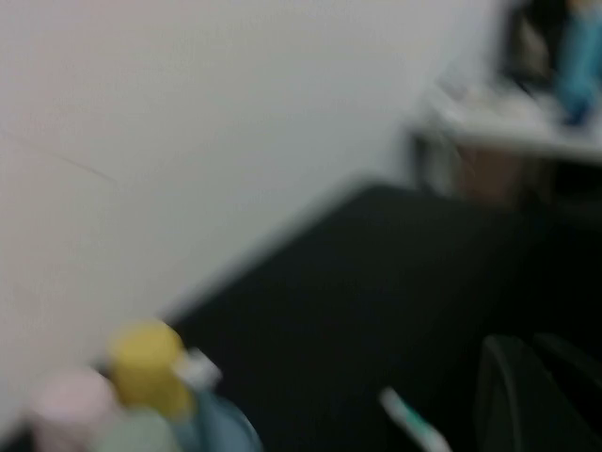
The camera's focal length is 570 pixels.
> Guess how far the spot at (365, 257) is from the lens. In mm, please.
835 mm
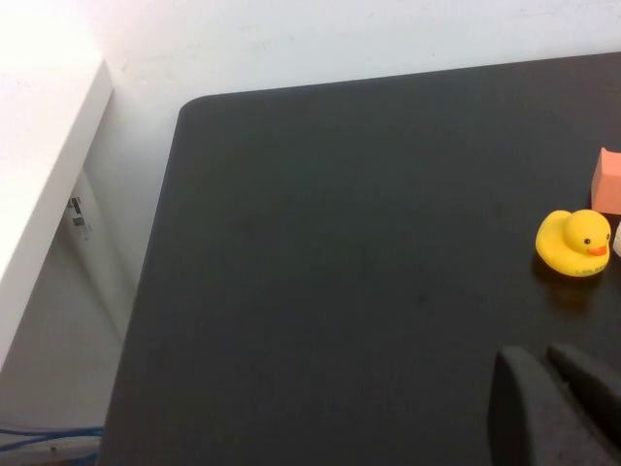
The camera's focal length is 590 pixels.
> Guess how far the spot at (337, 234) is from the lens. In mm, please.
443 mm
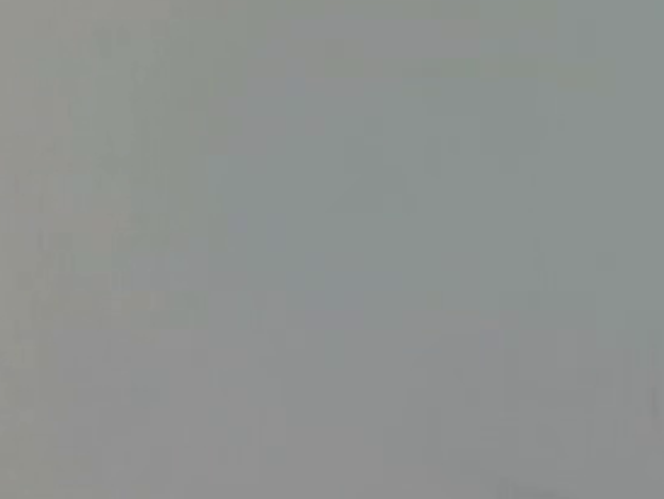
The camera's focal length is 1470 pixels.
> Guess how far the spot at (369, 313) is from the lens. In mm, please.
492 mm
